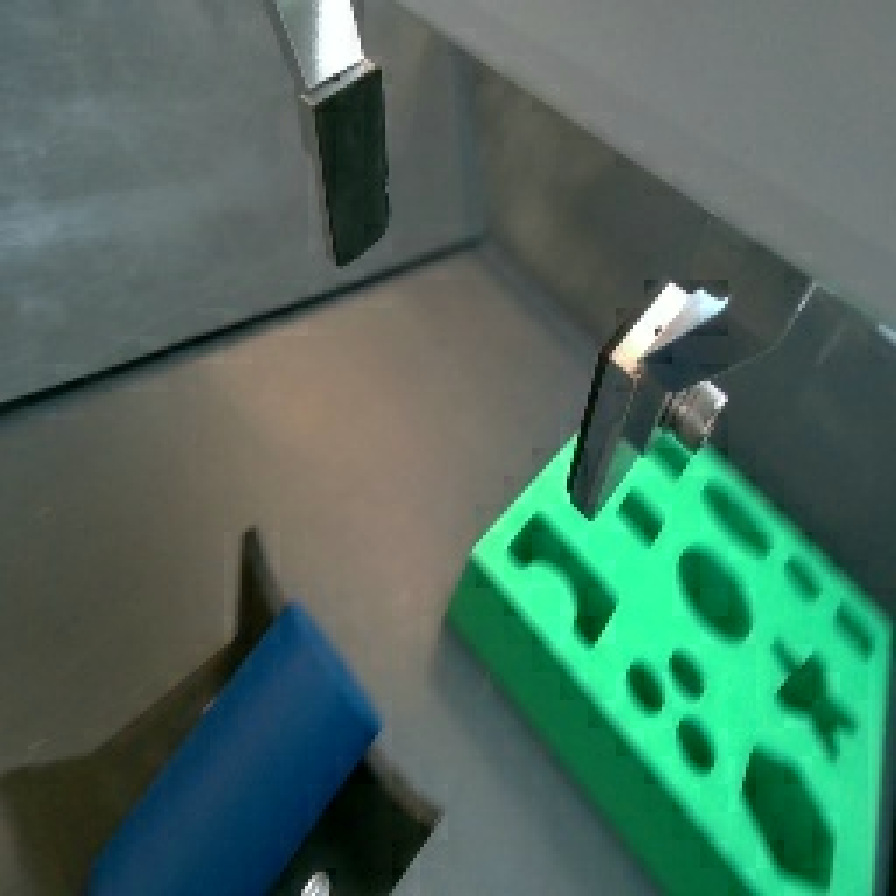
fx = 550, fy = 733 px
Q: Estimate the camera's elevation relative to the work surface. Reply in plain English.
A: The camera is at 0.277m.
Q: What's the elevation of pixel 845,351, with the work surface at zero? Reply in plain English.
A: It's 0.121m up.
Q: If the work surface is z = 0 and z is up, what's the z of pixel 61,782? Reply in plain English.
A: It's 0.022m up.
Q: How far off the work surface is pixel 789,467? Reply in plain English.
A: Its height is 0.041m.
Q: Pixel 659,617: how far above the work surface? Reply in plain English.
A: Its height is 0.049m.
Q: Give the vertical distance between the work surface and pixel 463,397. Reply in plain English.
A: It's 0.000m up.
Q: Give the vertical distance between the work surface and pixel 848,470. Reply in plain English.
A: Its height is 0.066m.
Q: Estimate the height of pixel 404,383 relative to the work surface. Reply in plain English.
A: Its height is 0.000m.
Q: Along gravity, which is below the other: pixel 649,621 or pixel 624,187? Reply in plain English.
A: Pixel 649,621 is lower.
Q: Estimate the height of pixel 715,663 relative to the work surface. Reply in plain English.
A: Its height is 0.050m.
